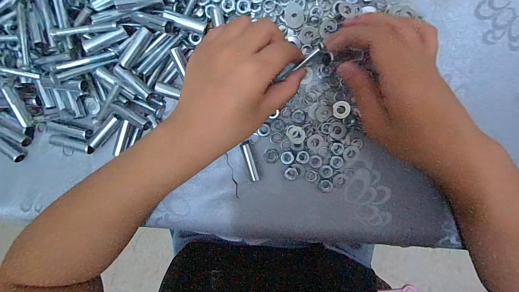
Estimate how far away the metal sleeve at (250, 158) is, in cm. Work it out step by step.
Opposite edges: (243, 141), (255, 181)
Physical span ≈ 4.1 cm
Apparent span = √((255 - 243)² + (181 - 141)²) = 42 px
Focal length ≈ 250 px
Depth = focal length × physical span / apparent span = 250 × 4.1 / 42 = 24.4 cm
